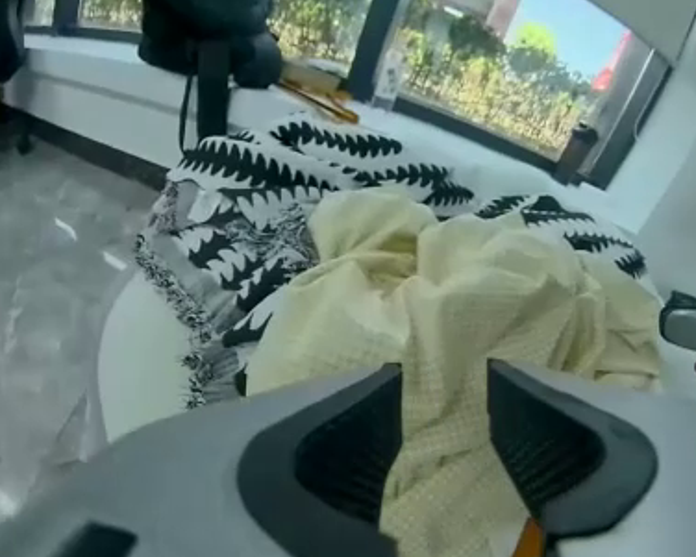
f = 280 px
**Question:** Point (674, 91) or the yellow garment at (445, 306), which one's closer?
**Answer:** The yellow garment at (445, 306)

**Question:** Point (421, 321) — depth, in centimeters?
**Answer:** Around 18.9 cm

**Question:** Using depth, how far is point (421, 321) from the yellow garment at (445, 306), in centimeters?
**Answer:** Around 1.9 cm

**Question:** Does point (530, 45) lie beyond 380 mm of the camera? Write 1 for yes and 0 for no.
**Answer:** 1

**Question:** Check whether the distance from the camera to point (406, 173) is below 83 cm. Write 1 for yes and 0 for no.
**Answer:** 1

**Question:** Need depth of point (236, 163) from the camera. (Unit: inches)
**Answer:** Around 12.6 in

